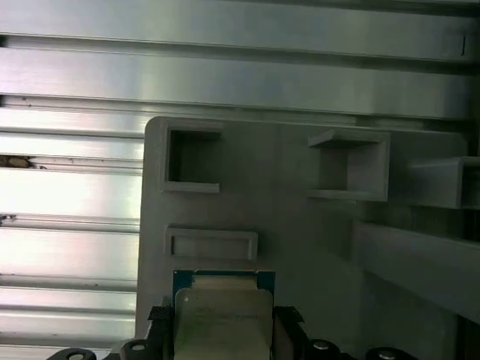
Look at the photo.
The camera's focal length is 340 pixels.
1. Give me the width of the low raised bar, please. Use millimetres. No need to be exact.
I'd put it at 18mm.
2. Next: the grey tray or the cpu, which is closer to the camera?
The cpu.
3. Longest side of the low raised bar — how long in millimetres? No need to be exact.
Maybe 57mm.
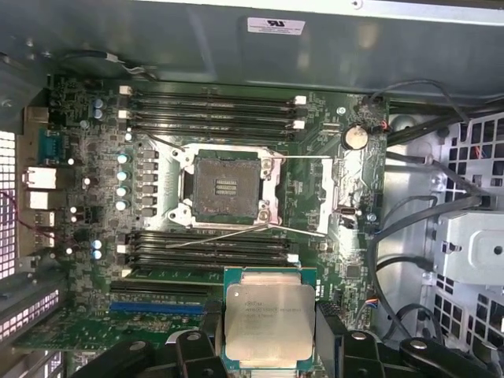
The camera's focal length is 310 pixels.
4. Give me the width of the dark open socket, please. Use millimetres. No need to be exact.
I'd put it at 59mm.
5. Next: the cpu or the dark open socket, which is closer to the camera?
The cpu.
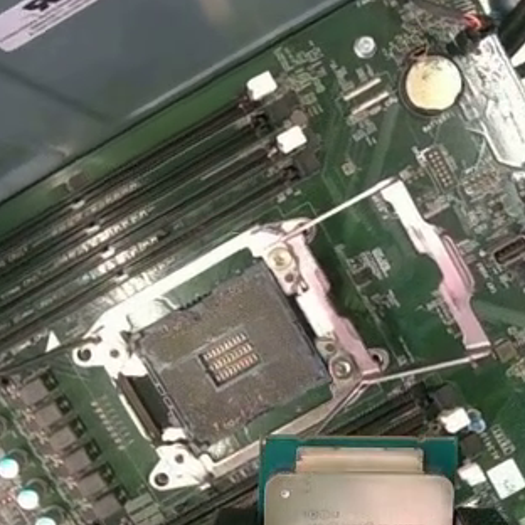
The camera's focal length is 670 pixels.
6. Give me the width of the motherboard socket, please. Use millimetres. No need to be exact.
I'd put it at 58mm.
